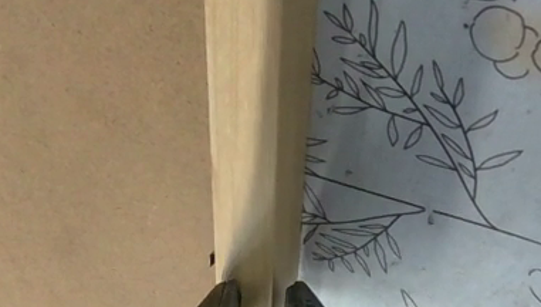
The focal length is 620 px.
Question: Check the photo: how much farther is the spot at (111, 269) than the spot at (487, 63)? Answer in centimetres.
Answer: 6.7 cm.

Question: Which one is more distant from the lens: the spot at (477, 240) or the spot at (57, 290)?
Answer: The spot at (57, 290).

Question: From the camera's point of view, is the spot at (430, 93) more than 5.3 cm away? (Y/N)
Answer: Y.

